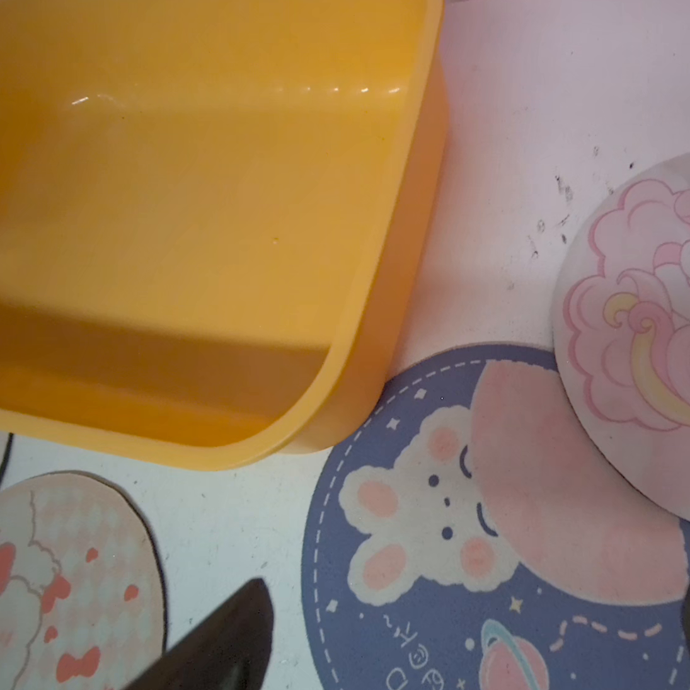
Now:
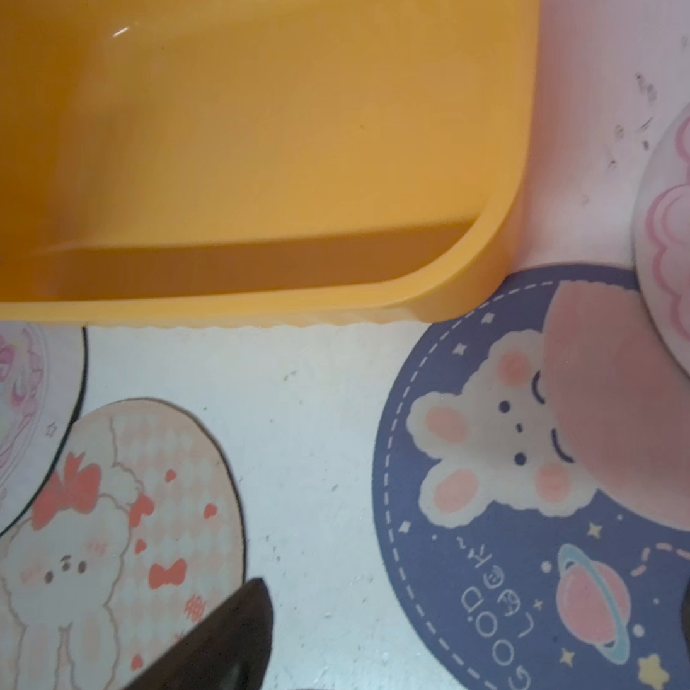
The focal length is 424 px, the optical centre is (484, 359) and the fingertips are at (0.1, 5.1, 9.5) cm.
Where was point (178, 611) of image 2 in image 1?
out of view
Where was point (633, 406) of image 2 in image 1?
[552, 480]
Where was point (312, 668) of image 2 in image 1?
out of view
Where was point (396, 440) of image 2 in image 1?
[327, 515]
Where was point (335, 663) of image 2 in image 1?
out of view
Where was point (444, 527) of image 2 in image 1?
[372, 605]
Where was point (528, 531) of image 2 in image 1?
[453, 607]
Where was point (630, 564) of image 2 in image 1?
[549, 638]
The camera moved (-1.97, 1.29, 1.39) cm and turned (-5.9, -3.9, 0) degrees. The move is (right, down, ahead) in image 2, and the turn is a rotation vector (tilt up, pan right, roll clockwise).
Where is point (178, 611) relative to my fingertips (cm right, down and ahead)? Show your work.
In image 1: out of view, so can't triangulate
Depth ≈ 21.5 cm
Right of the camera ≈ -15.6 cm
Down from the camera ≈ 11.9 cm
From the fingertips = (right, down, depth) - fingertips = (-15.6, 11.9, 21.5) - (0.1, 5.1, 9.5) = (-15.7, 6.8, 12.0) cm
Would closing now pinch that exact spot? no
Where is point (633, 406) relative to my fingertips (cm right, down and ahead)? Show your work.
In image 1: (552, 480)
Lens distortion: small
Corrected for the turn = (552, 480) rotated by (5.9, 3.9, 0) degrees = (580, 435)
Shift in x = 580 - 633 = -53 px
Pixels from centre = 580 - 484 = 96 px
Depth = (focal length * move right - pixels from centre * move ahead) / shift = (424 * (-1.97) - 96 * 1.39) / (-53) = (-835.28 - 133.44) / (-53) = -968.72 / (-53) = 18.3 cm
Right of the camera = (x - centre x) * depth / focal length = (633 - 484) * 18.3 / 424 = 6.4 cm
Down from the camera = (y - centre y) * depth / focal length = (406 - 359) * 18.3 / 424 = 2.0 cm
From the fingertips = (right, down, depth) - fingertips = (6.4, 2.0, 18.3) - (0.1, 5.1, 9.5) = (6.3, -3.1, 8.8) cm
Would closing now pinch that exact spot? no
